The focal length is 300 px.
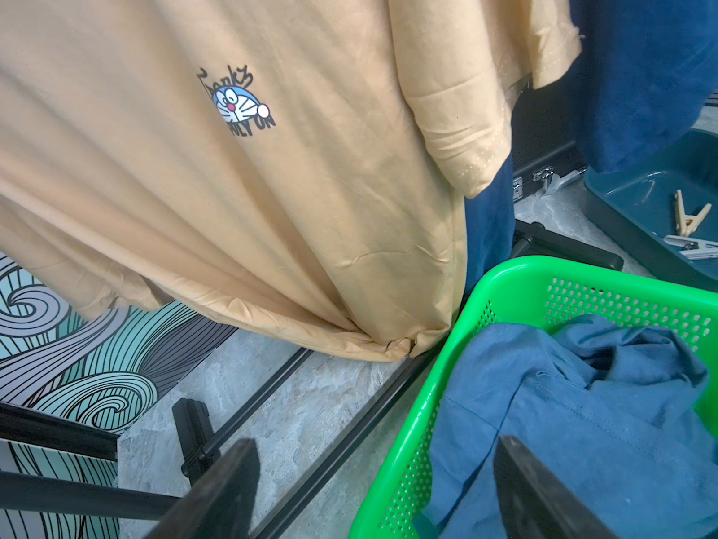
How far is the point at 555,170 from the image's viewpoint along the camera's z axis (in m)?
0.50

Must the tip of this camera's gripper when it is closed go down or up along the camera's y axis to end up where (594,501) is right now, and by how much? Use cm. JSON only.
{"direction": "down", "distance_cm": 11.6}

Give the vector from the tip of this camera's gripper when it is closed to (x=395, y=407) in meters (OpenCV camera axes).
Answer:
(0.044, 0.119, 0.299)

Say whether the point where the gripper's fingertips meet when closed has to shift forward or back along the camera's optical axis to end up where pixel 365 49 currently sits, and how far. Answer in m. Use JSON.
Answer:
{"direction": "forward", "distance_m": 0.073}

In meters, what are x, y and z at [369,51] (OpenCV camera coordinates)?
(0.007, -0.112, 0.167)

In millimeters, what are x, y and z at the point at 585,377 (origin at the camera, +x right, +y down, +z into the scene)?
(230, 103, 291)

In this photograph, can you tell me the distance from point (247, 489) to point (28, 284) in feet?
1.82

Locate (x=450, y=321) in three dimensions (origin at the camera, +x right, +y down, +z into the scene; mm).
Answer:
(108, 57, 346)

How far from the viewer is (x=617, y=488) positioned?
221 millimetres

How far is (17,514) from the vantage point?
0.37 m

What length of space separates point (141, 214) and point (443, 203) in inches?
10.08

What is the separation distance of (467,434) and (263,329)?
23.2cm

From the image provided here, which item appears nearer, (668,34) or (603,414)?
(668,34)

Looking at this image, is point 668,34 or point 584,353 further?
point 584,353

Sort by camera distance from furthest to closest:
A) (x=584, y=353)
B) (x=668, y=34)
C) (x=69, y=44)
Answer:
1. (x=584, y=353)
2. (x=69, y=44)
3. (x=668, y=34)

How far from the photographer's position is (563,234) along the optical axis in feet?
1.49

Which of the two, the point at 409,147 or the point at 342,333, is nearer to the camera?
the point at 409,147

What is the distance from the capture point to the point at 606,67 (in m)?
0.17

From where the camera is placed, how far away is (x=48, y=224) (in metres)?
0.27

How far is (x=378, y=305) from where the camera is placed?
0.35 meters

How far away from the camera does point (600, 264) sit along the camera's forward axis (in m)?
0.38

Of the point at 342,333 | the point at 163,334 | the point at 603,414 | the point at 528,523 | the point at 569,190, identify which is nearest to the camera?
the point at 528,523

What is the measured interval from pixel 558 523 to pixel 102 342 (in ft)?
2.19

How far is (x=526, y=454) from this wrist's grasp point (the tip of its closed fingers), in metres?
0.04

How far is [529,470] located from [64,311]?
2.093ft

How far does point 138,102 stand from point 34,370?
523 millimetres

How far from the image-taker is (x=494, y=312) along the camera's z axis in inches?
14.39
